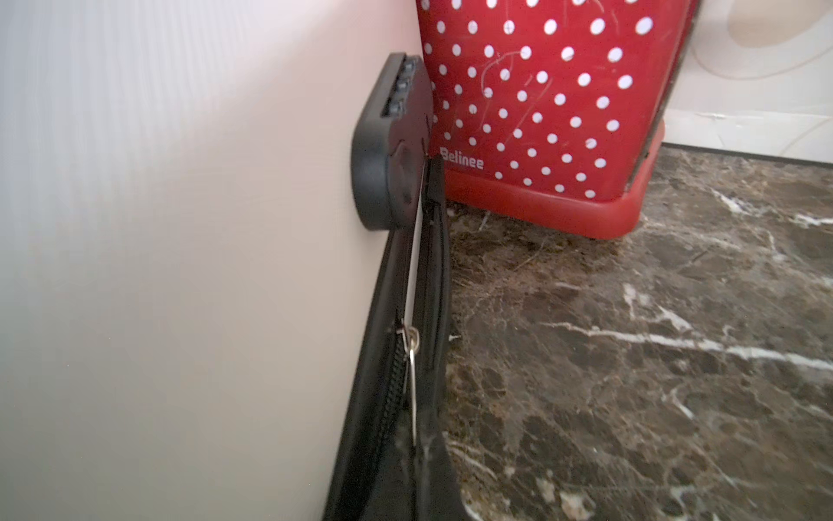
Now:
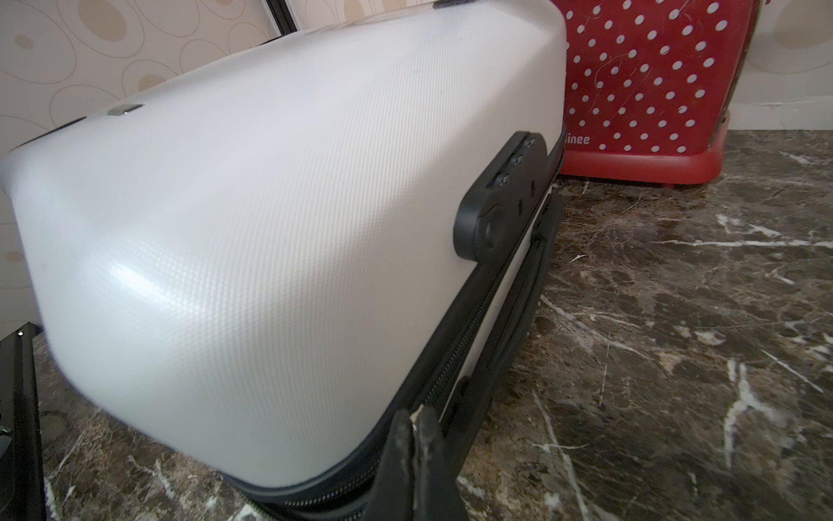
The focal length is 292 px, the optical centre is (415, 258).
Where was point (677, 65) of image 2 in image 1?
[584, 80]
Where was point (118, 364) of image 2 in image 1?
out of view
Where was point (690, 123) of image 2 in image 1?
[600, 162]
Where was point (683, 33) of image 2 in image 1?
[593, 30]
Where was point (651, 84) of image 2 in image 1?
[552, 103]
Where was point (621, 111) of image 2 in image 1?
[517, 133]
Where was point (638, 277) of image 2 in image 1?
[513, 384]
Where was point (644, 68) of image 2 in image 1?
[542, 77]
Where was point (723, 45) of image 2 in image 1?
[646, 58]
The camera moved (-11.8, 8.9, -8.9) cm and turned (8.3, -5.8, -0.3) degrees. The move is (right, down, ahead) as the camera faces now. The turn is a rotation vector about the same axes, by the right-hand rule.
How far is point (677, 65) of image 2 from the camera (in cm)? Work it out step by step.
Same point in image 1: (584, 80)
Lens distortion: small, but non-square pixels can throw off triangulation
Depth by eye ≈ 26.1 cm
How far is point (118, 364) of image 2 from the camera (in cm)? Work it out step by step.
Same point in image 1: out of view, so can't triangulate
Depth by eye ≈ 6.5 cm
